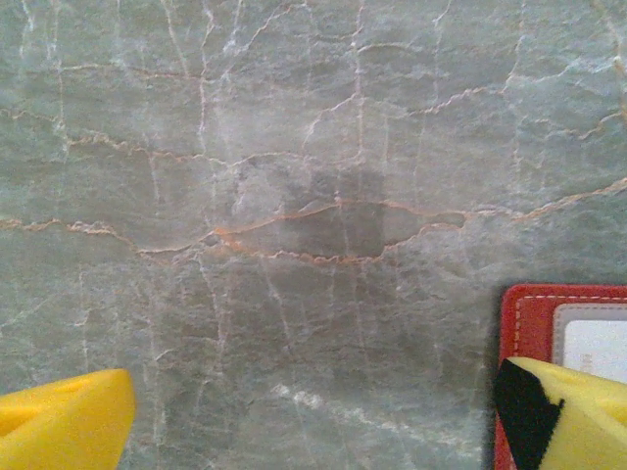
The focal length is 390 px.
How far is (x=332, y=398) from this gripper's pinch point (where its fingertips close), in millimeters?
28

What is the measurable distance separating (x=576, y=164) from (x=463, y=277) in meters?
0.045

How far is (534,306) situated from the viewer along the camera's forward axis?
11.1 cm

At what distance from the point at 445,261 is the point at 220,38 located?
0.092 m

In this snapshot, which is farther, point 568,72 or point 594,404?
point 568,72

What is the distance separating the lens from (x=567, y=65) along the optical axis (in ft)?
0.350

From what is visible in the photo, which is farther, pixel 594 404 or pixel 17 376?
pixel 17 376

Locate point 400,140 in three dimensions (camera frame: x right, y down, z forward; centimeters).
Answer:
(2.6, -2.7, 11.1)

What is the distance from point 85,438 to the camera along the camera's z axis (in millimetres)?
76

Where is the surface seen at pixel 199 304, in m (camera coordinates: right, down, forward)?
(-0.033, 0.021, 0.117)

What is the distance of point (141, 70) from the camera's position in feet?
0.373

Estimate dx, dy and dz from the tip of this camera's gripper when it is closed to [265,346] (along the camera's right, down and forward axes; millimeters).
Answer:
(-14, -1, 23)

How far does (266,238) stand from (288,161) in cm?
2.4

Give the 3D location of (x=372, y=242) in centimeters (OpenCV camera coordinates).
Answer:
(1.9, 0.2, 11.3)

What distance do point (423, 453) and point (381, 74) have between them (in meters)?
0.113

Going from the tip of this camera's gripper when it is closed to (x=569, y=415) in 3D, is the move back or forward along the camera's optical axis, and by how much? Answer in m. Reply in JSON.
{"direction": "back", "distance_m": 0.026}

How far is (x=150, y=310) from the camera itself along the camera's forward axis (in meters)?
0.118

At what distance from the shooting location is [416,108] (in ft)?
0.360

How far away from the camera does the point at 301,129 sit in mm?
112

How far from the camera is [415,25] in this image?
108 mm

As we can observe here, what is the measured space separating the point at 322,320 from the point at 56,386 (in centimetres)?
6.8

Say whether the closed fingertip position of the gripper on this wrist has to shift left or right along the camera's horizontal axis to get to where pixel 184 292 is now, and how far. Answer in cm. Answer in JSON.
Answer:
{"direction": "left", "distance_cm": 3.9}

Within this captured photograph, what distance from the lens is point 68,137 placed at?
116 millimetres

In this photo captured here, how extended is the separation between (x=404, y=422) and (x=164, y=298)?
82 millimetres
